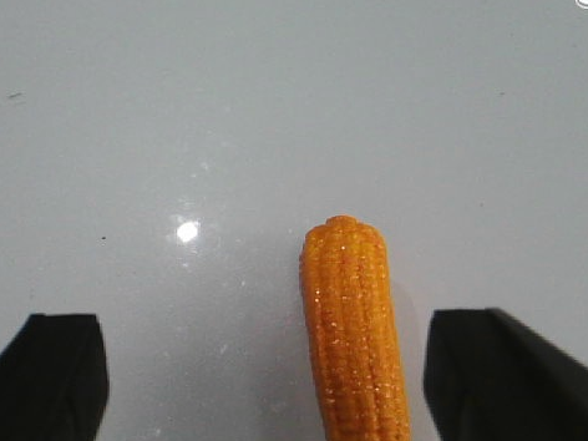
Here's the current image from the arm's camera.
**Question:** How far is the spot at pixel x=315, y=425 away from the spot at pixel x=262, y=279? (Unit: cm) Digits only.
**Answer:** 8.6

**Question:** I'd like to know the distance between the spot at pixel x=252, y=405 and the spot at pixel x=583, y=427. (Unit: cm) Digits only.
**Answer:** 26.3

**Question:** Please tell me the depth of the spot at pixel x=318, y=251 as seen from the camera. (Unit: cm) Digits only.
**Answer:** 31.7

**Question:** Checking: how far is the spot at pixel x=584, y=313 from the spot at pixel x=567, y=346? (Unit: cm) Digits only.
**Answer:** 2.1

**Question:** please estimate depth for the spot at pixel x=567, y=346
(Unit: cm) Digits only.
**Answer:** 32.6

